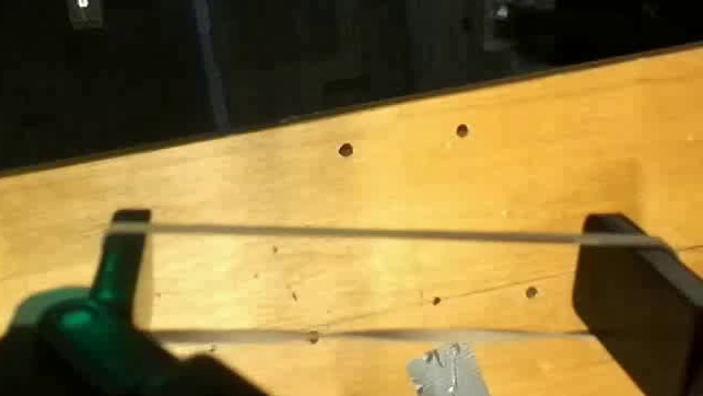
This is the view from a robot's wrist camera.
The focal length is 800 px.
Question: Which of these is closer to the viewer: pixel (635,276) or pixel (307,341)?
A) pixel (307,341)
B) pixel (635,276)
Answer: B

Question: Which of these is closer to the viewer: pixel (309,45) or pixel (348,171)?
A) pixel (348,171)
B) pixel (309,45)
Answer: A

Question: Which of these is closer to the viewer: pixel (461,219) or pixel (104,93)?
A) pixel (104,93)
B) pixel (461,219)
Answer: B

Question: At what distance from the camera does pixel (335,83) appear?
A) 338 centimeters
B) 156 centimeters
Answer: B

